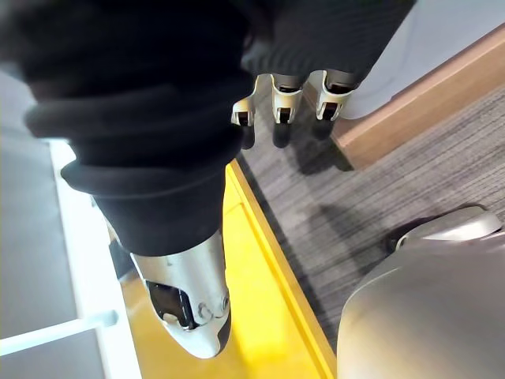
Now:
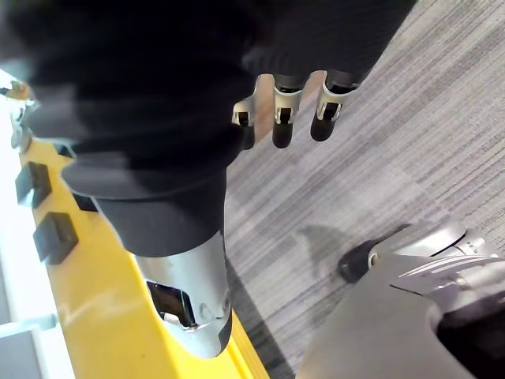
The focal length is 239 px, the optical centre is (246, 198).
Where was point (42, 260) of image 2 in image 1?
[120, 276]
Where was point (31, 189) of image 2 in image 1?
hidden
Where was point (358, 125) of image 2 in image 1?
out of view
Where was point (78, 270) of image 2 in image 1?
hidden
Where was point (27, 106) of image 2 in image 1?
hidden
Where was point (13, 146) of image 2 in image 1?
hidden
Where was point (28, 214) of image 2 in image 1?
[100, 215]
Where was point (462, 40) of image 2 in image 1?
out of view
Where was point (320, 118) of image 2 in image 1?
on the gripper
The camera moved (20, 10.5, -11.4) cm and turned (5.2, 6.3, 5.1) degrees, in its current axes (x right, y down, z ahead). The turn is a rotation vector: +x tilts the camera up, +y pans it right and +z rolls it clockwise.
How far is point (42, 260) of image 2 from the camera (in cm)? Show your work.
In image 1: (120, 276)
Lens distortion: small
With the camera's turn undone = (120, 276) rotated by (-5.2, -6.3, -5.1) degrees = (88, 321)
Parallax in y = 321 - 260 = 61 px
Pixels from centre = 321 - 198 = 123 px
Depth = (focal length * move down - pixels from centre * move ahead) / parallax = (239 * 10.5 - 123 * (-11.4)) / 61 = (2509.5 - (-1402.2)) / 61 = 3911.7 / 61 = 64.1 cm
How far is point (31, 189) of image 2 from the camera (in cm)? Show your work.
In image 1: hidden, so can't triangulate
Estimated depth ≈ 71.6 cm
